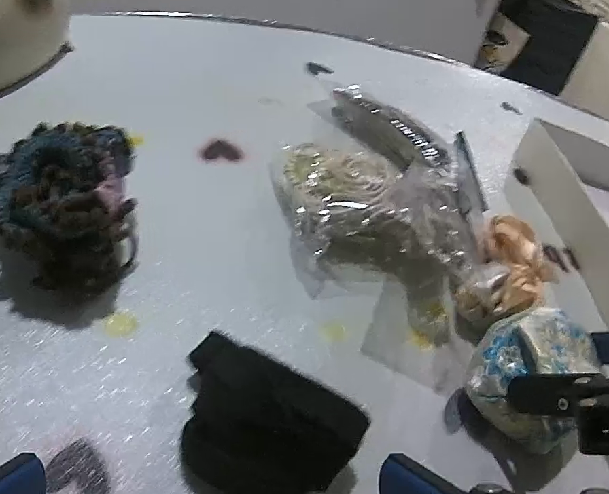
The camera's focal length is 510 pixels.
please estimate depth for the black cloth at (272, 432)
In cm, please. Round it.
Its depth is about 18 cm.
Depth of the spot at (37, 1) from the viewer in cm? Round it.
Estimated at 35 cm.
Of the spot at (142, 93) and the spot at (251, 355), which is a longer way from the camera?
Looks like the spot at (142, 93).
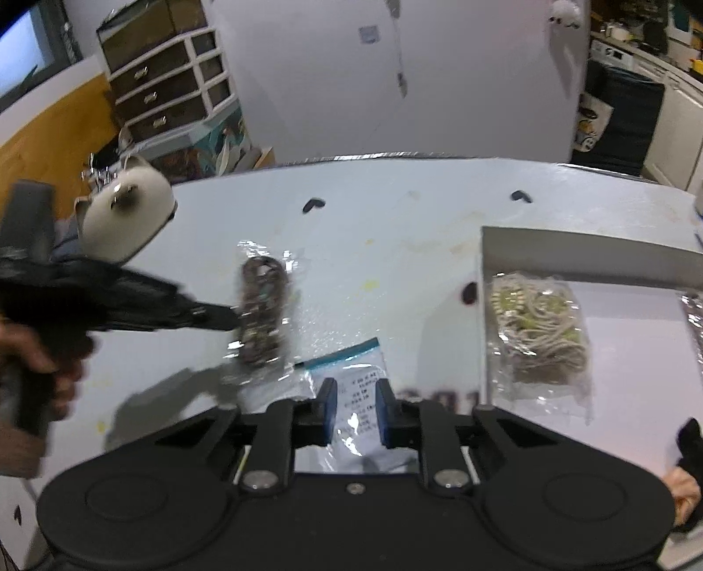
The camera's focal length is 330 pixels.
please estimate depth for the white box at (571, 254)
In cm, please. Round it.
Its depth is about 25 cm.
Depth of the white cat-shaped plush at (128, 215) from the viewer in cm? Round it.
Estimated at 37 cm.
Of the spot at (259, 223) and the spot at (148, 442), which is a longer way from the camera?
Looks like the spot at (259, 223).
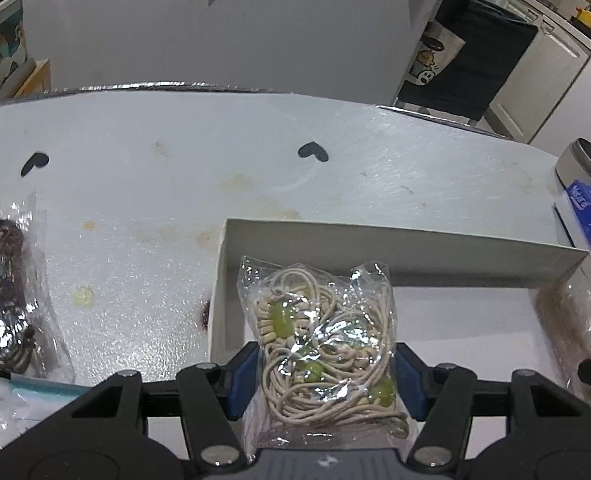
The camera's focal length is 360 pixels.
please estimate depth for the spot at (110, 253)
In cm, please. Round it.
Its depth is about 23 cm.
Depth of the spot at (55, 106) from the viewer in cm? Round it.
Estimated at 31 cm.
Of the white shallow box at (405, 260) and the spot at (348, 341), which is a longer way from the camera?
Looks like the white shallow box at (405, 260).
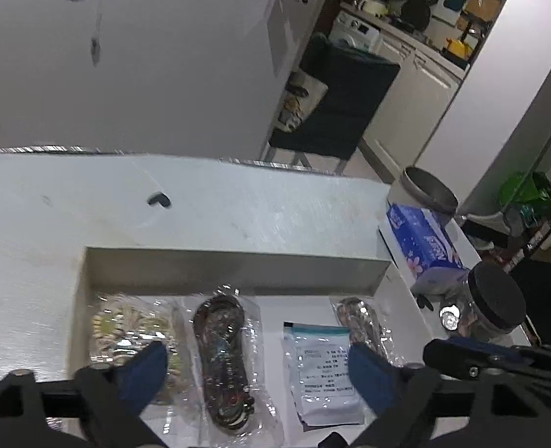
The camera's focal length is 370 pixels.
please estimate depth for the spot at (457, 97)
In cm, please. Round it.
Its depth is about 171 cm.
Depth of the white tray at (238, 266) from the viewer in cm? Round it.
Estimated at 34 cm.
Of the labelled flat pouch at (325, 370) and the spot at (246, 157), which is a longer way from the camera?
Looks like the spot at (246, 157).
